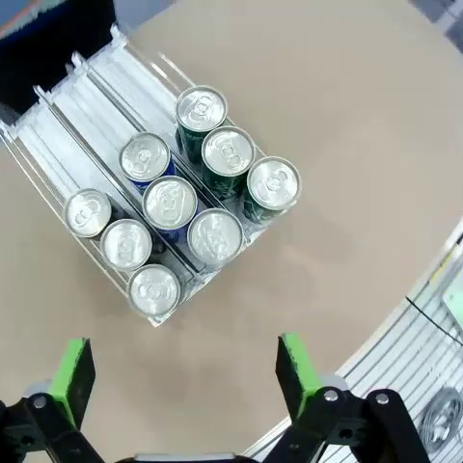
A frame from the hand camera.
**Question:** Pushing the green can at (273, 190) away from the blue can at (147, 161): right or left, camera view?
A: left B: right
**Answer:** B: right

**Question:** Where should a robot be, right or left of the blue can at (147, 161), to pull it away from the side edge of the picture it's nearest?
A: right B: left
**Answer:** A: right

